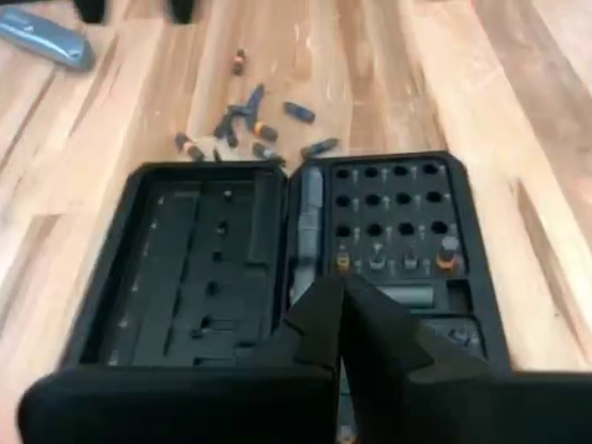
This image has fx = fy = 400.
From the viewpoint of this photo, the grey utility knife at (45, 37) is 34.5 centimetres away.
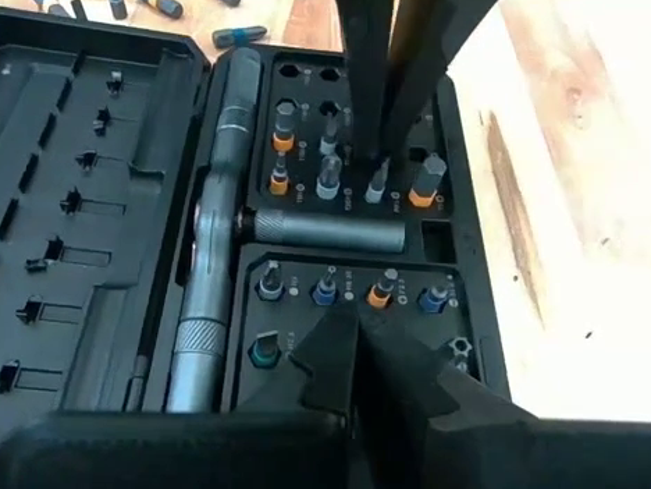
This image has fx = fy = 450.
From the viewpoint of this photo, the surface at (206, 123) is 15.1 centimetres away.
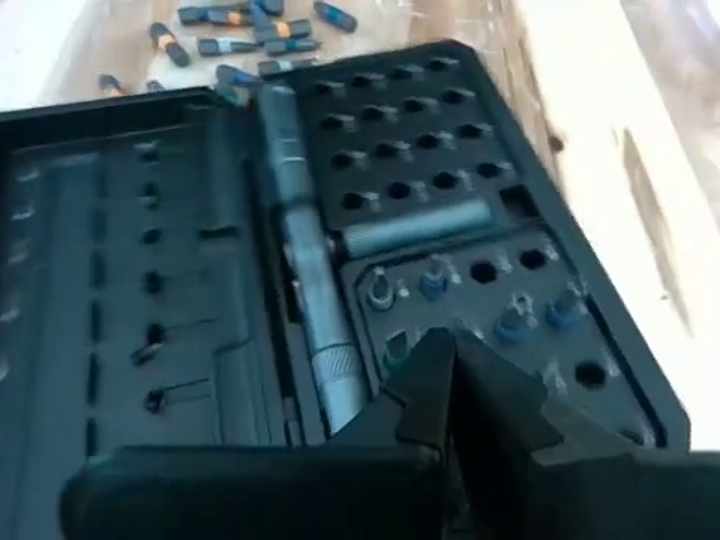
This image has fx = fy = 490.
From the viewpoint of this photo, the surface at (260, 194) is 15.4 centimetres away.
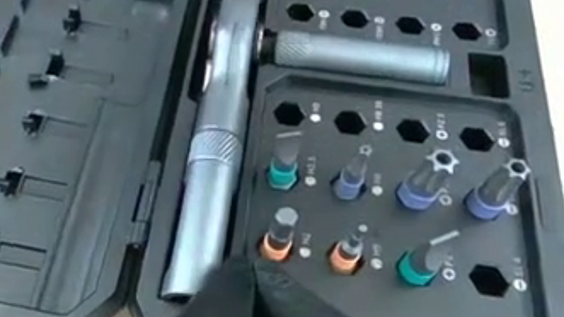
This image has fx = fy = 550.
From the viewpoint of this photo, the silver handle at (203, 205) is 12.1 centimetres away.
